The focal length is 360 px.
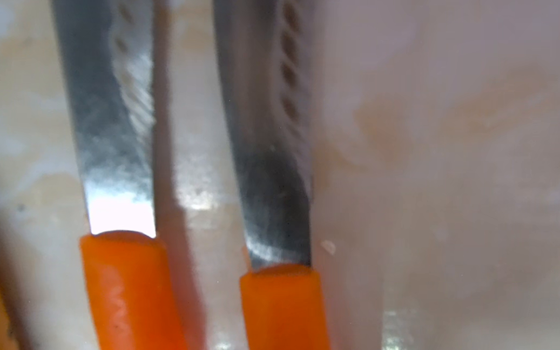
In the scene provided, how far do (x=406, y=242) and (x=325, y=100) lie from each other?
32 millimetres

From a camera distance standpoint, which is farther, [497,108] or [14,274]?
[14,274]

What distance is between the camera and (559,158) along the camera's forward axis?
0.201 ft

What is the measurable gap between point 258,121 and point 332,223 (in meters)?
0.02

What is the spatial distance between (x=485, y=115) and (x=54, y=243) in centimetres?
8.8

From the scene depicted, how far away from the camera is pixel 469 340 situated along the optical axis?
80 millimetres

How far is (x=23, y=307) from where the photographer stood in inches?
3.48

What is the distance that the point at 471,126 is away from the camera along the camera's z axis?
6.1cm

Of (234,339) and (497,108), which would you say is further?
(234,339)

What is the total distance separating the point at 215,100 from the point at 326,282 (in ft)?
0.14

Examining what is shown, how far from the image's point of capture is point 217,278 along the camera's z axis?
0.262ft

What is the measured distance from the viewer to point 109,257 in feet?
0.23

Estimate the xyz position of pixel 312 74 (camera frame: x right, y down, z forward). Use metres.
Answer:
(0.006, -0.015, 0.061)

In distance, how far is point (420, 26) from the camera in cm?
5.6

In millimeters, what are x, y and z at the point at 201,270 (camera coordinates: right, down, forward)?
(-17, 19, 79)

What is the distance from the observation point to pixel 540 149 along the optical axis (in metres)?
0.06

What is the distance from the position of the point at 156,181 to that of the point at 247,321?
0.03m

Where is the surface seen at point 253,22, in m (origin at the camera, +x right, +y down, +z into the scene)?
(-0.004, -0.022, 0.058)

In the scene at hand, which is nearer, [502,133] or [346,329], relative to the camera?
[502,133]

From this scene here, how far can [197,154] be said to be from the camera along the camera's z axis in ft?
0.23

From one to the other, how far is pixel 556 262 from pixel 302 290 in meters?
0.05
